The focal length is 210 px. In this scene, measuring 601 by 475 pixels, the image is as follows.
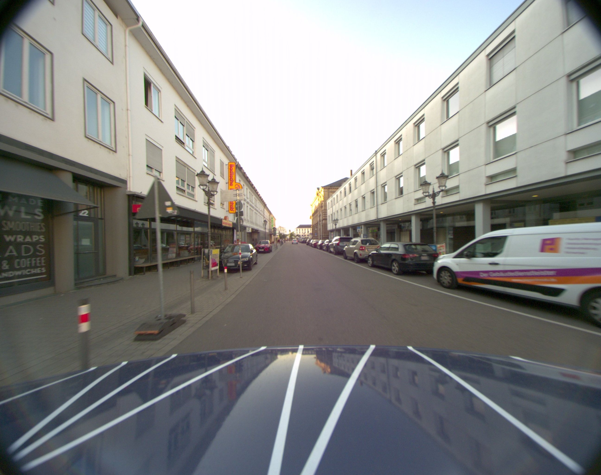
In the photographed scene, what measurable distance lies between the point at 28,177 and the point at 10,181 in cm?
65

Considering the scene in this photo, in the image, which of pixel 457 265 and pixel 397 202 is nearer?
pixel 457 265

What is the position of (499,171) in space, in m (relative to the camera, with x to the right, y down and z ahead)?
(9.65, -3.34, 10.29)

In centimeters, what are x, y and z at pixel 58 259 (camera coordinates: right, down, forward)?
(-754, 62, 653)

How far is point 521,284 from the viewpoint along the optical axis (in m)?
4.48

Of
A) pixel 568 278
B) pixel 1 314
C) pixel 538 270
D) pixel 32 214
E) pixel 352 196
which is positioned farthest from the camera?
pixel 352 196

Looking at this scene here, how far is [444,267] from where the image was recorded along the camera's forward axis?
6.39 meters

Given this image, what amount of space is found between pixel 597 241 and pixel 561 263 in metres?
0.58

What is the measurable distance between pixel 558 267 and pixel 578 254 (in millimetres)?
358

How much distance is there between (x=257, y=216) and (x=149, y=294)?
4081 cm

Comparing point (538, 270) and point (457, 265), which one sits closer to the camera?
point (538, 270)

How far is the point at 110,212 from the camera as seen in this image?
857 centimetres

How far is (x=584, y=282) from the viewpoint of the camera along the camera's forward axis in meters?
3.64

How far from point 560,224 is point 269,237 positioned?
67620 millimetres

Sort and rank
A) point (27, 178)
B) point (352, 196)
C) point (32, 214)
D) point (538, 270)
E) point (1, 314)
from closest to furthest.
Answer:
point (538, 270)
point (1, 314)
point (27, 178)
point (32, 214)
point (352, 196)

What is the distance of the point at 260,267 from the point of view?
42.2 feet

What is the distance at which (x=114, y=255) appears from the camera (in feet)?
28.3

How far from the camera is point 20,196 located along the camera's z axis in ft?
16.1

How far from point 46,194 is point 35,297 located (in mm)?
3036

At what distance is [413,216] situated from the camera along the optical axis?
18.3 metres

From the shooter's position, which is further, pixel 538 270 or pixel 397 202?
pixel 397 202

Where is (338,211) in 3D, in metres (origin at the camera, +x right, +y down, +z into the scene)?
(7.97, -6.10, 45.82)

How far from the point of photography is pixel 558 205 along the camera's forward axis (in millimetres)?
13134
